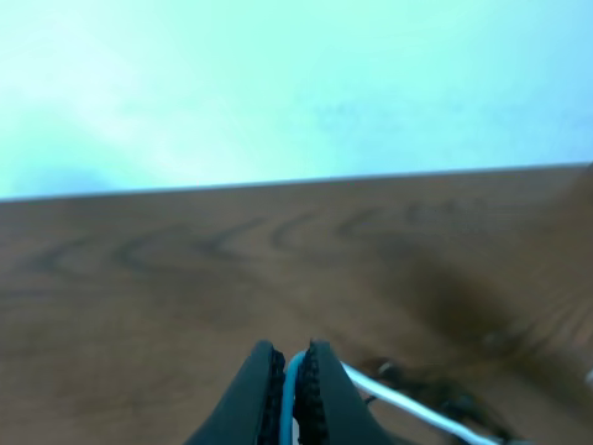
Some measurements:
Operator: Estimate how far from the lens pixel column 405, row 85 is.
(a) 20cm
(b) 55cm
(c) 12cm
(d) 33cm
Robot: b
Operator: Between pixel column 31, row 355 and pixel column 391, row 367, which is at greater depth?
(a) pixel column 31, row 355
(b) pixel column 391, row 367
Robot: b
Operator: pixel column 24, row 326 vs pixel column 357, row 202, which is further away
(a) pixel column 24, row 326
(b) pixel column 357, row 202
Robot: b
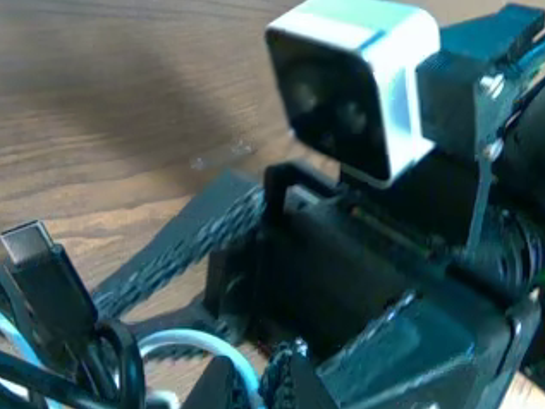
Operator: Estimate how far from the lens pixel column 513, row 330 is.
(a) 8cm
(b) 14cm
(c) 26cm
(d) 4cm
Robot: b
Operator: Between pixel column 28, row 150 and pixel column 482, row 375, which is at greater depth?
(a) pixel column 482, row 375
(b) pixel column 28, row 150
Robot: b
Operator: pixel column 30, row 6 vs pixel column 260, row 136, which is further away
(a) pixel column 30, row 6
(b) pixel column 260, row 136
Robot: b
